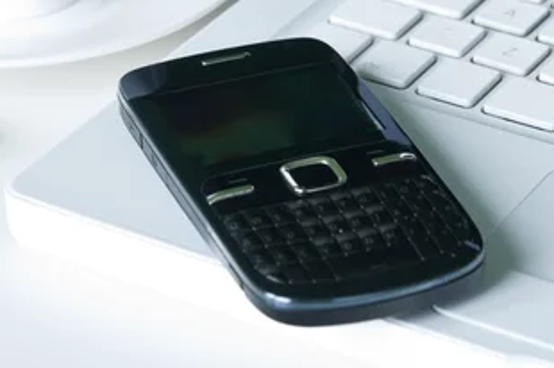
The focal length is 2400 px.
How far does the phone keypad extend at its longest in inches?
2.0 in
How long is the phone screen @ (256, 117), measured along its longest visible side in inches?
2.0 in
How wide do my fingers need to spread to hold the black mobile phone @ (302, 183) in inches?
2.1 in
